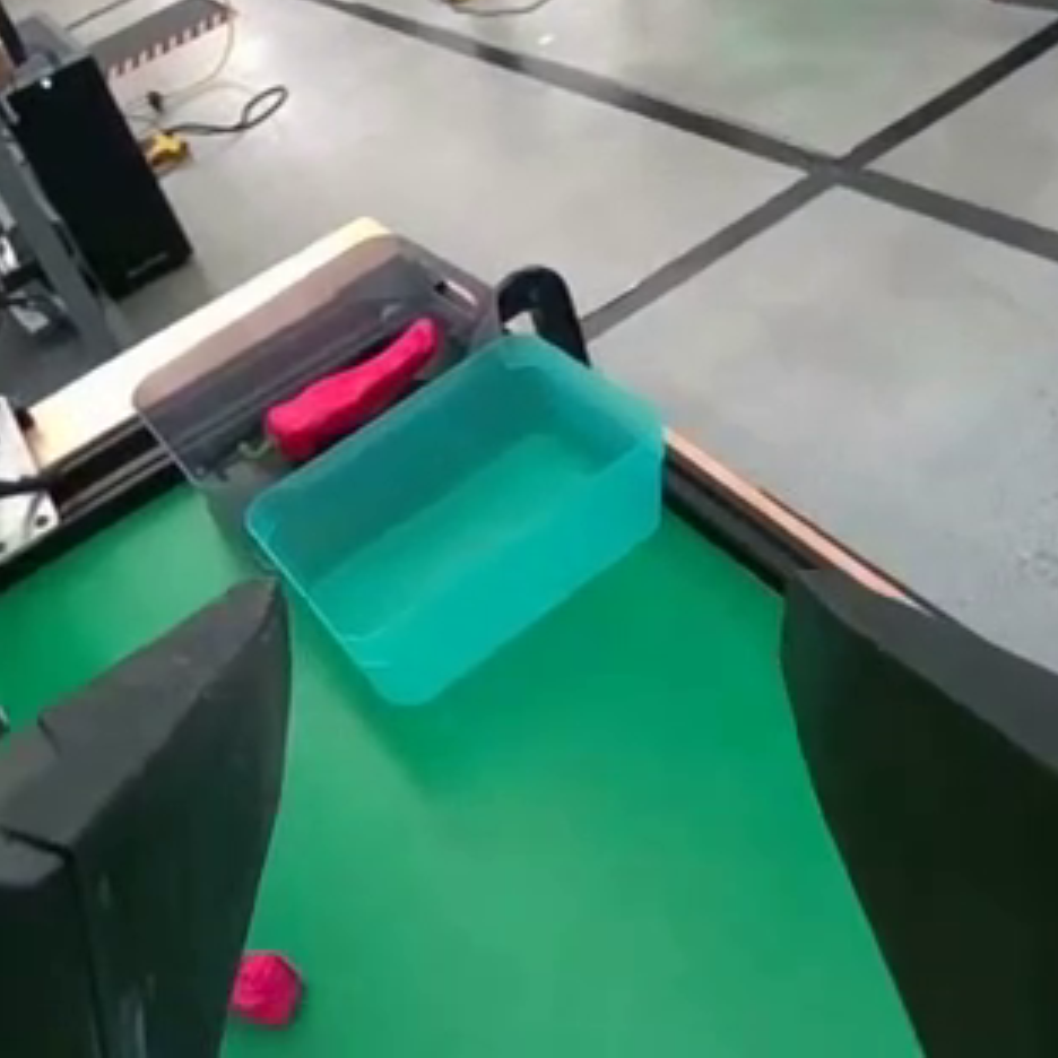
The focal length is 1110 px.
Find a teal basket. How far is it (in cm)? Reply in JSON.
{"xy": [479, 500], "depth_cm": 61.9}
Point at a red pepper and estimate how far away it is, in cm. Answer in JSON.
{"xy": [354, 395], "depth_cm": 67.9}
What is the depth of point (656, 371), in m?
2.038
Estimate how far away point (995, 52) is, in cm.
248.4
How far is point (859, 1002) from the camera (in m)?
0.377
